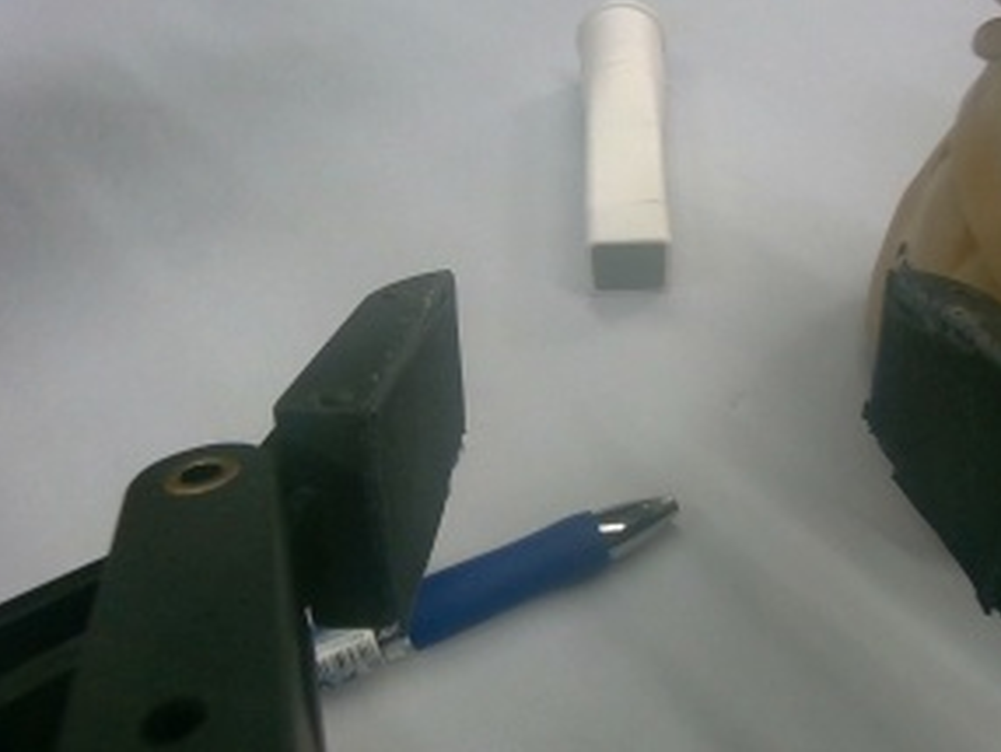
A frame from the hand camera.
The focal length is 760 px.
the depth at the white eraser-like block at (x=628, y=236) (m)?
Its depth is about 0.171 m.
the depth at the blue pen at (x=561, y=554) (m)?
Its depth is about 0.138 m.
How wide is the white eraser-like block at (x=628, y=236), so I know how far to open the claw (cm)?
1.8 cm wide.
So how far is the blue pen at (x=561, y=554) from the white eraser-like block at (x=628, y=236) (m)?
Straight line: 0.071 m.
